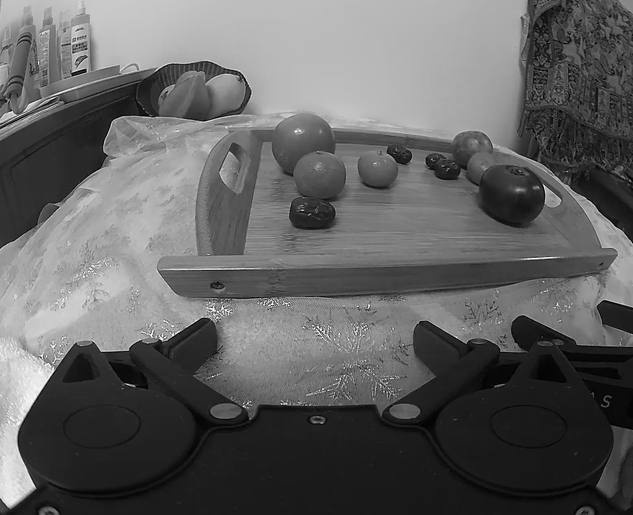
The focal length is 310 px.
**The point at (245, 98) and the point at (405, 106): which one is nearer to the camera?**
point at (245, 98)

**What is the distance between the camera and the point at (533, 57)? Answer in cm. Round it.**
50

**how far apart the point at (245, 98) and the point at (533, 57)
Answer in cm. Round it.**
72

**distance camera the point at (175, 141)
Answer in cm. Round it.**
35

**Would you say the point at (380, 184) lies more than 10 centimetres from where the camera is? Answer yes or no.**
Yes

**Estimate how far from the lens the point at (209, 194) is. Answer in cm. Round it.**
18

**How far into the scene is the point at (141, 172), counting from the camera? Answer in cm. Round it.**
29

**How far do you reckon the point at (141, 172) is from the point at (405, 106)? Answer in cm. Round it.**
59

